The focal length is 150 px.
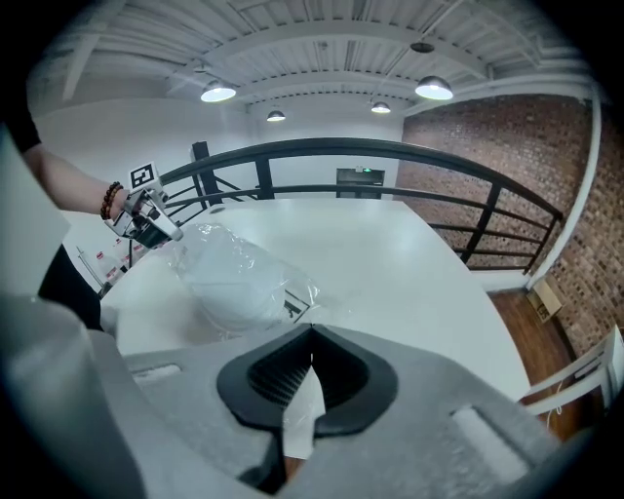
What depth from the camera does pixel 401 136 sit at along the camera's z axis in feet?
13.502

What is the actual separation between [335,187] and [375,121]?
5746 mm

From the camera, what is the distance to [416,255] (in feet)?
0.823

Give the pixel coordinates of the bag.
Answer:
(210, 249)

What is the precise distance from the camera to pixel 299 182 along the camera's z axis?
18.254ft

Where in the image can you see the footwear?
(234, 292)

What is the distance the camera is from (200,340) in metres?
0.141

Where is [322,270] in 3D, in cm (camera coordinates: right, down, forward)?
(1.5, 3.0, 23.9)

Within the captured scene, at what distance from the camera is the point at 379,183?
553.4cm

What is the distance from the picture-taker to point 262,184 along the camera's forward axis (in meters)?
0.731

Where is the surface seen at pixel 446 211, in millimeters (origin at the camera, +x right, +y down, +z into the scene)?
(3066, -945, 2655)

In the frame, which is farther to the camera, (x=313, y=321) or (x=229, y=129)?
(x=229, y=129)

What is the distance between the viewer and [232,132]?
3.695 meters

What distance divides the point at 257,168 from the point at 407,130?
615.8 centimetres

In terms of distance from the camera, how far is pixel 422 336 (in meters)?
0.136

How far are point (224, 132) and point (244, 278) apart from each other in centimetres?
561.8

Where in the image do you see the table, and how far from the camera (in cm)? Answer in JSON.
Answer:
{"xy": [391, 253], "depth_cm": 26.1}

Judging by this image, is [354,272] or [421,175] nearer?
[354,272]

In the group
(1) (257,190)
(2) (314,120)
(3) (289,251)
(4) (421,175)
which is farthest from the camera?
(2) (314,120)

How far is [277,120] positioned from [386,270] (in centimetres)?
637.3
